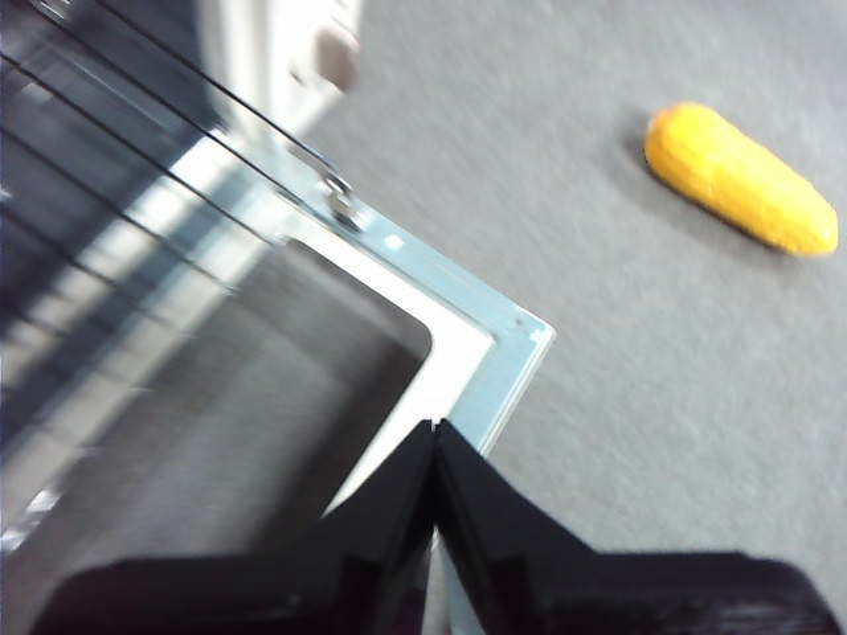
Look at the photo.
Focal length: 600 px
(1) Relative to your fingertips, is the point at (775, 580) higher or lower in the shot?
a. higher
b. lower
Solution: b
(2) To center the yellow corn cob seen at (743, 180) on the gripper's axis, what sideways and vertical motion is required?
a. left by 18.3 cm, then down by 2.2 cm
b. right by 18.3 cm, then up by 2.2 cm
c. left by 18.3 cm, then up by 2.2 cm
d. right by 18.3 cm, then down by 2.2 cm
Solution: b
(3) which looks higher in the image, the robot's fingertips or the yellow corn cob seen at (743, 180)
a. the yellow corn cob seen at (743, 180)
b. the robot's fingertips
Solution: a
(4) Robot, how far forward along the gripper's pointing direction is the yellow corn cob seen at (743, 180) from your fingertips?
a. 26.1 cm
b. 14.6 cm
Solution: a
